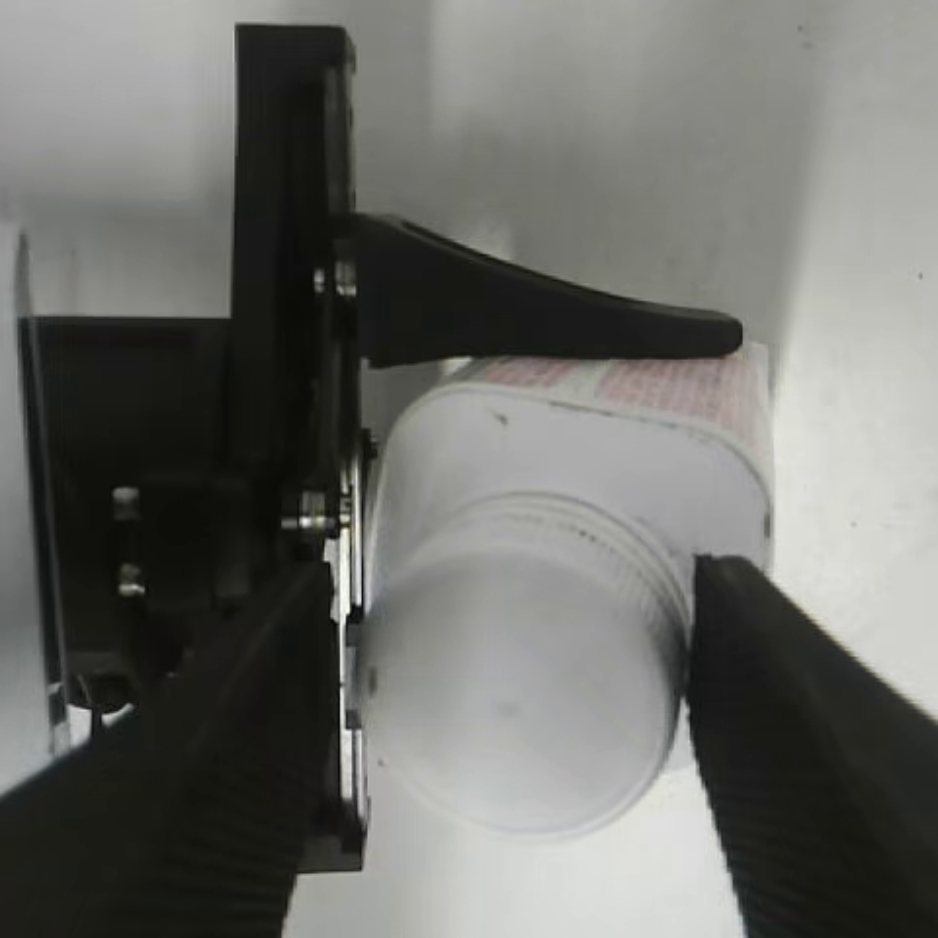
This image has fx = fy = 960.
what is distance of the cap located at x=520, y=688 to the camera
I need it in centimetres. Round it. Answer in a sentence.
The camera's distance to the cap located at x=520, y=688 comes out to 11 centimetres.
